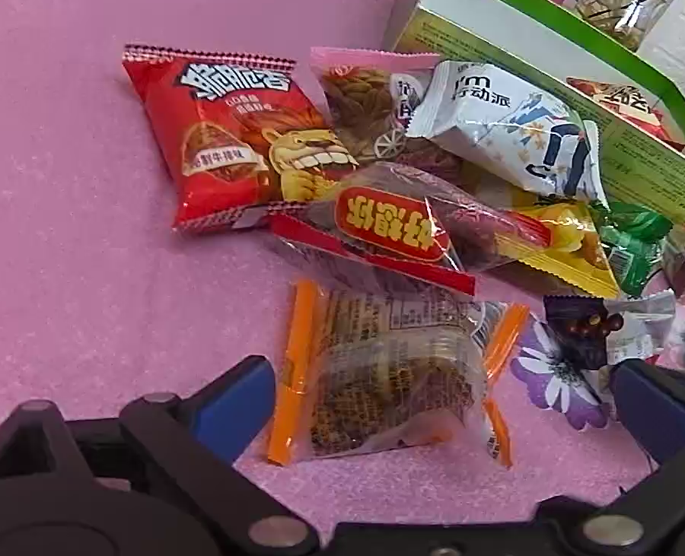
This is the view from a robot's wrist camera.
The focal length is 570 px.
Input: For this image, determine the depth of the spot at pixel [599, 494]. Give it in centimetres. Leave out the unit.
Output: 20.0
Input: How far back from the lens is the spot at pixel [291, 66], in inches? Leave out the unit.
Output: 10.6
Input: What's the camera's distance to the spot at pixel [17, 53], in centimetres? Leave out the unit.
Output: 22.9
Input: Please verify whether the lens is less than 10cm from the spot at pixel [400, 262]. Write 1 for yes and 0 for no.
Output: 0
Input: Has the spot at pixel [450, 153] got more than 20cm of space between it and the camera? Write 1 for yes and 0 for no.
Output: 1
